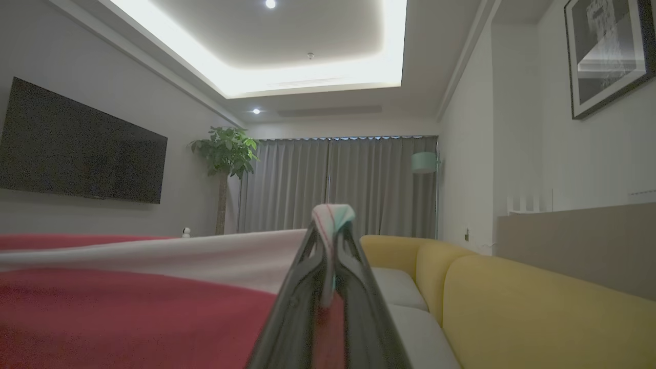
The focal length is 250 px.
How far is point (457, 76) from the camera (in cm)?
241.8
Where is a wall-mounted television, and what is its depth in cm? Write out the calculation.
Location: (77, 148)
Endpoints: (76, 196), (87, 106)
Span in pixels = sqrt((87 - 76)^2 + (196 - 106)^2) = 91 px
Physical span: about 71.5 cm
Depth = focal length * physical span / span in pixels = 250 * 71.5 / 91 = 196.4 cm
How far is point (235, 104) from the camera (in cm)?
358.0
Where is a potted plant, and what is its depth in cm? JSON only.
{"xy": [225, 150], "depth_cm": 316.5}
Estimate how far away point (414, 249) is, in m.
2.56
